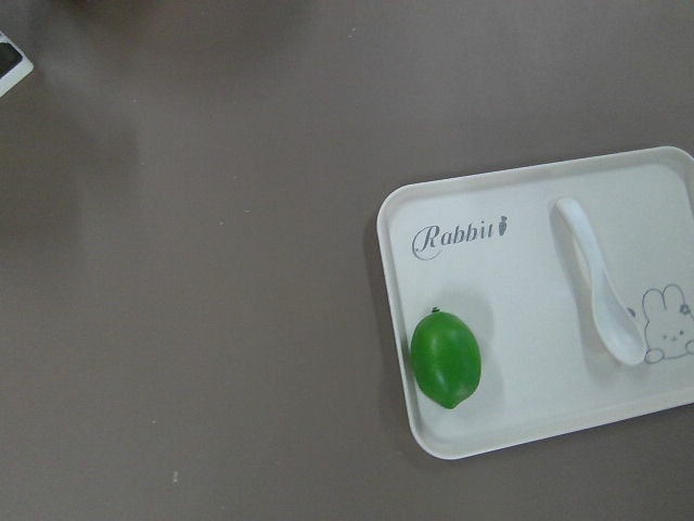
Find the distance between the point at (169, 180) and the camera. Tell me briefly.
About 404 millimeters.
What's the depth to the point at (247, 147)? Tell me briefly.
416 millimeters.
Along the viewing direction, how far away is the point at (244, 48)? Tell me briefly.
Maybe 426 millimeters.
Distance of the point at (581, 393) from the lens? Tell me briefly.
It's about 427 millimeters away.
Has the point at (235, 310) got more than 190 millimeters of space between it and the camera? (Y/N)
Y
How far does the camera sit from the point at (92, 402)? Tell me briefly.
Somewhere near 378 millimeters.
